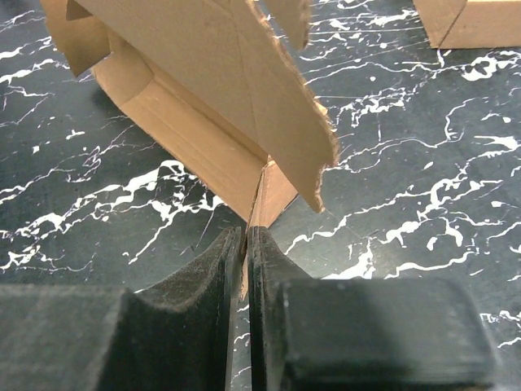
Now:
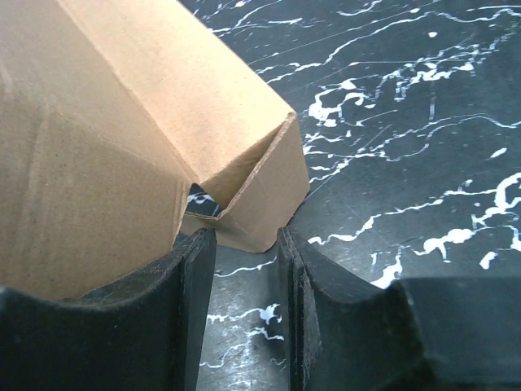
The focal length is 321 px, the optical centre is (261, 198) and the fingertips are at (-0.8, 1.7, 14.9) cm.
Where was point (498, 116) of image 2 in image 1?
[425, 139]
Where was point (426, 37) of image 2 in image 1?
[369, 80]
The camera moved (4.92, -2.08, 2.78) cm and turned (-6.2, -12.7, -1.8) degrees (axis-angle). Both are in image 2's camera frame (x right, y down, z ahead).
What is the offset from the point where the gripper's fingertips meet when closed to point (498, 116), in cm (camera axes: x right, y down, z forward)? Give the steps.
Match in image 1: (425, 139)
Lens distortion: small
Corrected for the turn = (425, 139) rotated by (6.2, 12.7, 1.8) degrees = (538, 97)
Shift in x = 538 - 498 = 40 px
Pixels from centre = 538 - 261 = 277 px
Depth = (focal length * move right - pixels from centre * move ahead) / shift = (321 * 4.92 - 277 * 2.78) / 40 = (1579.32 - 770.06) / 40 = 809.26 / 40 = 20.2 cm
Right of the camera ~ 15.2 cm
Down from the camera ~ -5.3 cm
Offset = (right, down, depth) - fingertips = (15.2, -5.3, 20.2) - (-0.8, 1.7, 14.9) = (16.0, -7.0, 5.3) cm
If I closed now, would that point be between the fingertips? no
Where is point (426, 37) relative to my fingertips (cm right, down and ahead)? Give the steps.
Match in image 1: (369, 80)
Lens distortion: small
Corrected for the turn = (369, 80) rotated by (6.2, 12.7, 1.8) degrees = (470, 28)
Shift in x = 470 - 426 = 44 px
Pixels from centre = 470 - 261 = 209 px
Depth = (focal length * move right - pixels from centre * move ahead) / shift = (321 * 4.92 - 209 * 2.78) / 44 = (1579.32 - 581.02) / 44 = 998.3 / 44 = 22.7 cm
Right of the camera ~ 11.9 cm
Down from the camera ~ -11.6 cm
Offset = (right, down, depth) - fingertips = (11.9, -11.6, 22.7) - (-0.8, 1.7, 14.9) = (12.7, -13.3, 7.8) cm
If I closed now, would that point be between the fingertips? no
